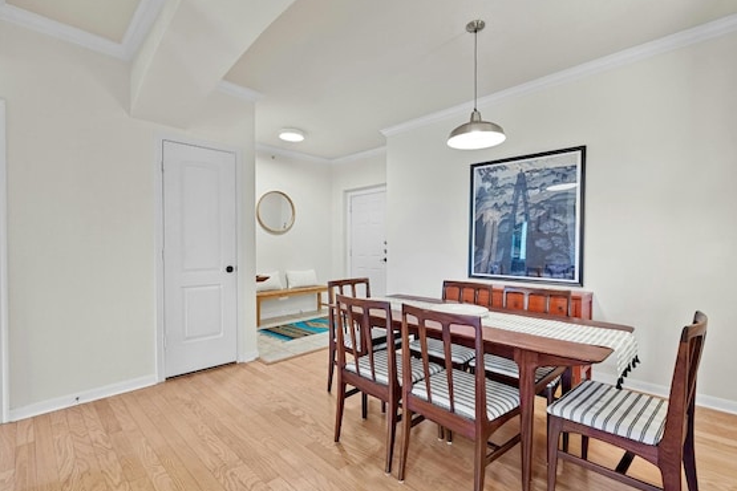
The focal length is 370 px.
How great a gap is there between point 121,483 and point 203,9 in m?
2.37

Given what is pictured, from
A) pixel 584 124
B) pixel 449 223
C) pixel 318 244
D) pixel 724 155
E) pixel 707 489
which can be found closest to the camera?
pixel 707 489

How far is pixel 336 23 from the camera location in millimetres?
2476

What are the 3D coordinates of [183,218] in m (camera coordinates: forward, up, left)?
(3.22, 0.23, 1.58)

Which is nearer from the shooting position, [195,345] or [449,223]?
[195,345]

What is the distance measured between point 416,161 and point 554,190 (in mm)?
1689

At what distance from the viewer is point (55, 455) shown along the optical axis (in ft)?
6.73

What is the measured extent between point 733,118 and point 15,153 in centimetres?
472

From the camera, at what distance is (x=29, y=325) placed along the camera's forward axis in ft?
8.25

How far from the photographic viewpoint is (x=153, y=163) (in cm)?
305

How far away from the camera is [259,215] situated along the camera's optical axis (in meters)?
5.58

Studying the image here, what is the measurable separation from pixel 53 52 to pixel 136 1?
31.3 inches

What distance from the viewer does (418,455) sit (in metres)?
1.99

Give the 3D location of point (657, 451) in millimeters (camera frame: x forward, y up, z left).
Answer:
(1330, -767, -1075)

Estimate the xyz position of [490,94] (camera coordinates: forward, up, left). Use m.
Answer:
(3.62, 1.47, -1.20)

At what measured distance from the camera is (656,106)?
2.71 metres

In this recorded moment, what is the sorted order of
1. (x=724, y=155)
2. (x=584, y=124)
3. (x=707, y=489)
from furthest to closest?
(x=584, y=124)
(x=724, y=155)
(x=707, y=489)

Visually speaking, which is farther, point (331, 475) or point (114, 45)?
point (114, 45)

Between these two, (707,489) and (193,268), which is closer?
(707,489)

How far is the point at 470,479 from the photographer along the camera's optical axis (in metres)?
1.79

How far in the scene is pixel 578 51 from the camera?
2.81 meters

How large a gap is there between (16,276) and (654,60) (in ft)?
15.4

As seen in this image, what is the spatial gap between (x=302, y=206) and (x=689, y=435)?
543 cm
